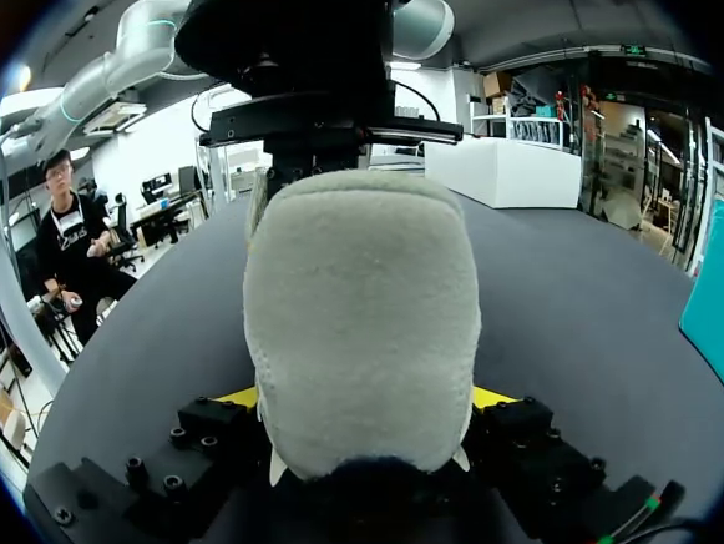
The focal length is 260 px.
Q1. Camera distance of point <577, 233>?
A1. 348 mm

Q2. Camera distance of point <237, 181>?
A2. 3987 mm

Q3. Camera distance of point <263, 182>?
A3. 121 mm

